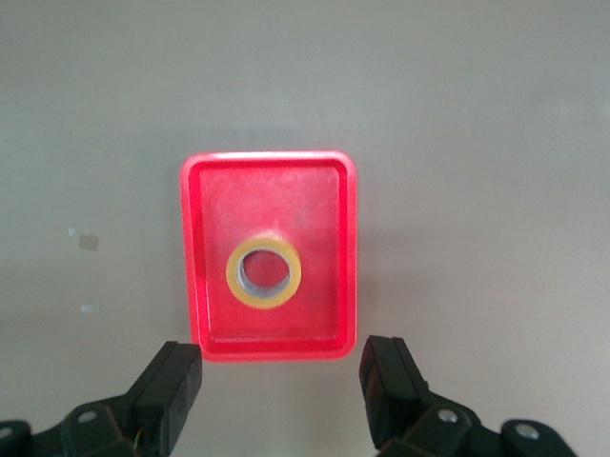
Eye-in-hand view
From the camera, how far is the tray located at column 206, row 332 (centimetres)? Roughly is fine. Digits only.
61
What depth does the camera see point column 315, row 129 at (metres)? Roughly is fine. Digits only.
0.57
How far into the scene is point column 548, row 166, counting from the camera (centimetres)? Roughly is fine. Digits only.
58
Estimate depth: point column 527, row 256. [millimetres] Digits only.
602
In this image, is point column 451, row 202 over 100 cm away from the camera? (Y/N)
N
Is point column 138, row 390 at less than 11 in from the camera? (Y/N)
Y
